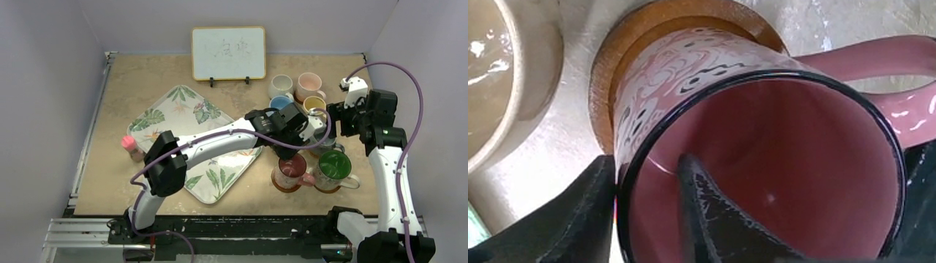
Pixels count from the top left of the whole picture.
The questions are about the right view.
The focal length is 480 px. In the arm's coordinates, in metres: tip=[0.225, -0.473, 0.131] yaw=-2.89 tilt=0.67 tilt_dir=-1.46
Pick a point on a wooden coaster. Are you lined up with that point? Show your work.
Wooden coaster: pixel (632, 37)
Going straight down, the gripper lands at: (646, 164)
Error right in the picture ≈ 0.000 m
Error up in the picture ≈ 0.032 m
Picture right, in the arm's axes = (cos(yaw), sin(yaw)) = (cos(-2.89), sin(-2.89)) = (-0.969, -0.249)
Picture up, in the arm's axes = (-sin(yaw), cos(yaw)) = (0.249, -0.969)
Move = error right × picture right + error up × picture up = 0.000 × (-0.969, -0.249) + 0.032 × (0.249, -0.969) = (0.008, -0.031) m
Target = tip + move = (0.225, -0.473) + (0.008, -0.031) = (0.233, -0.504) m
Length of the move = √(0.008² + (-0.031)²) = 0.032 m
Lined up (within 0.02 m)? 0.032 ≥ 0.02, so no
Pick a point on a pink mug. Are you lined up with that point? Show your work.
Pink mug: pixel (767, 156)
Going straight down, the gripper lands at: (646, 164)
Error right in the picture ≈ 0.058 m
Error up in the picture ≈ -0.019 m
Picture right, in the arm's axes = (cos(yaw), sin(yaw)) = (cos(-2.89), sin(-2.89)) = (-0.969, -0.249)
Picture up, in the arm's axes = (-sin(yaw), cos(yaw)) = (0.249, -0.969)
Move = error right × picture right + error up × picture up = 0.058 × (-0.969, -0.249) + (-0.019) × (0.249, -0.969) = (-0.061, 0.004) m
Target = tip + move = (0.225, -0.473) + (-0.061, 0.004) = (0.164, -0.469) m
Length of the move = √((-0.061)² + 0.004²) = 0.061 m
Lined up (within 0.02 m)? 0.061 ≥ 0.02, so no
